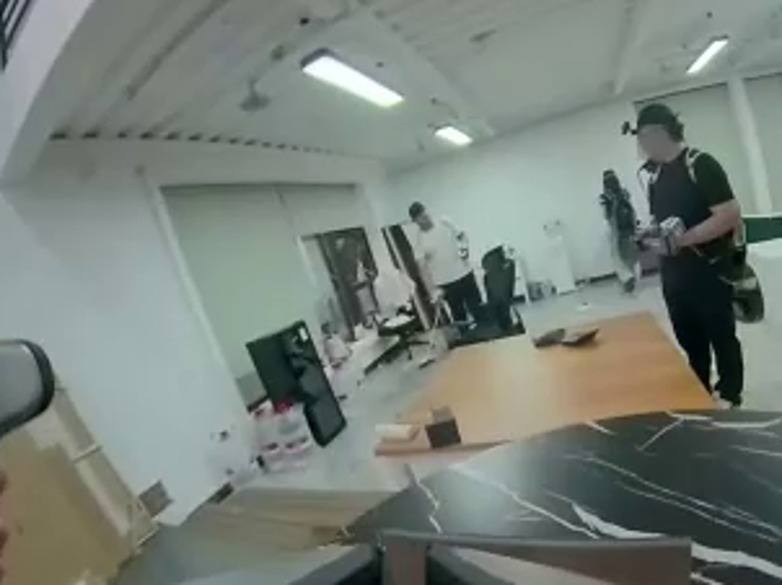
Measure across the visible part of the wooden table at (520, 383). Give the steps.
Actual span ≈ 103.6 cm
Endpoints: (411, 401), (682, 357)
Span in the image = √((682 − 411)² + (401 − 357)²) = 275 px
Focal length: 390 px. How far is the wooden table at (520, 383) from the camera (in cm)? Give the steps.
Depth = focal length × actual span ÷ span in the image = 390 × 103.6 ÷ 275 = 146.9 cm
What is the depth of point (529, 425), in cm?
111.9
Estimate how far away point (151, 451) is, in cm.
257.9
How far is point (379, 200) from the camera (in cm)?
559.9
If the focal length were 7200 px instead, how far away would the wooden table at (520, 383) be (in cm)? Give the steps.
Depth = focal length × actual span ÷ span in the image = 7200 × 103.6 ÷ 275 = 2712.4 cm
